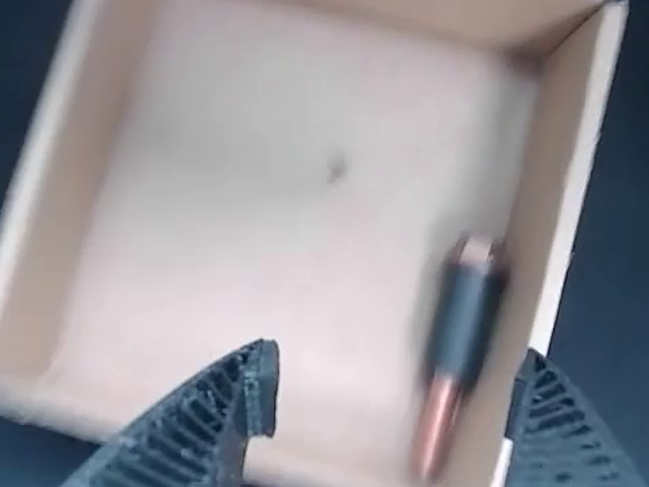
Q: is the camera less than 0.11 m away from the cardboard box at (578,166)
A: no
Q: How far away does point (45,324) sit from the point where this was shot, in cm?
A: 18.0 cm
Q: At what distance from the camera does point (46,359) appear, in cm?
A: 18.5 cm
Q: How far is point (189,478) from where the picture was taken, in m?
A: 0.089 m
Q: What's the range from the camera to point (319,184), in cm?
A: 19.7 cm
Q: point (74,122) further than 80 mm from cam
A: yes
